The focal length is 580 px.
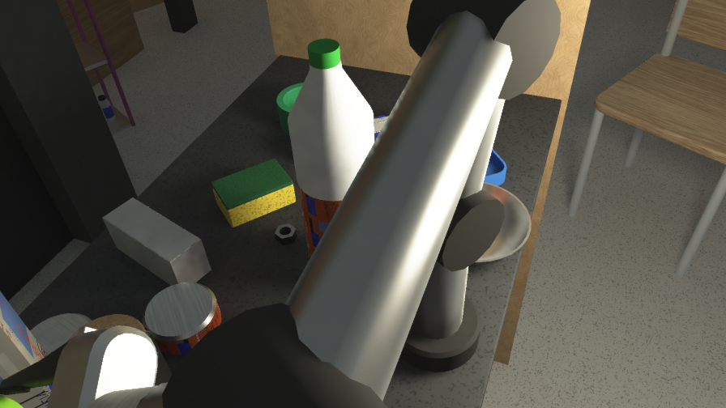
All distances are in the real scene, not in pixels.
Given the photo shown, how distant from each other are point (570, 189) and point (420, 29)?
5.966 feet

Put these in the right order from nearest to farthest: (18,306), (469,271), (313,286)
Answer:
(313,286) < (469,271) < (18,306)

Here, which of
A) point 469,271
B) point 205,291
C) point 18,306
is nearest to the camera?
point 205,291

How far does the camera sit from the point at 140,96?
2.714 metres

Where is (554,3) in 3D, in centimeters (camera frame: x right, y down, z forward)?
(13.3, -13.9, 39.9)

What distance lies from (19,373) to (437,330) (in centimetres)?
38.6

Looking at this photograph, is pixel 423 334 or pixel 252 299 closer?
pixel 423 334

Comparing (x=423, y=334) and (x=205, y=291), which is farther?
(x=205, y=291)

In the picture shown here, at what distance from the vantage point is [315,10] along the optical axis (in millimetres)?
1084

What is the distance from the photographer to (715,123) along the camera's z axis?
1585 millimetres

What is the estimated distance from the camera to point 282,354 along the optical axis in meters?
0.225

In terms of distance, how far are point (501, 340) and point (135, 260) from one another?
3.428 feet

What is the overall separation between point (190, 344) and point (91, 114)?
1.453 metres

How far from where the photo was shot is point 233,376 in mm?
219

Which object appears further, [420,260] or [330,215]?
[330,215]

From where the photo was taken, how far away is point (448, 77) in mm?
348

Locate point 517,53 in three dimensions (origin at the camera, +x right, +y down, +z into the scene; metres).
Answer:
(0.108, -0.105, 0.404)

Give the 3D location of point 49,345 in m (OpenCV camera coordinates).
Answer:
(-0.347, 0.156, 0.637)

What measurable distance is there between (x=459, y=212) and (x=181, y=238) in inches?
15.26

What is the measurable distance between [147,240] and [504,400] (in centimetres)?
111.6

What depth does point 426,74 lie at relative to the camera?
1.167 ft

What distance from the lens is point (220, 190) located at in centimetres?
81.0

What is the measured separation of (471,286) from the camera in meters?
0.715
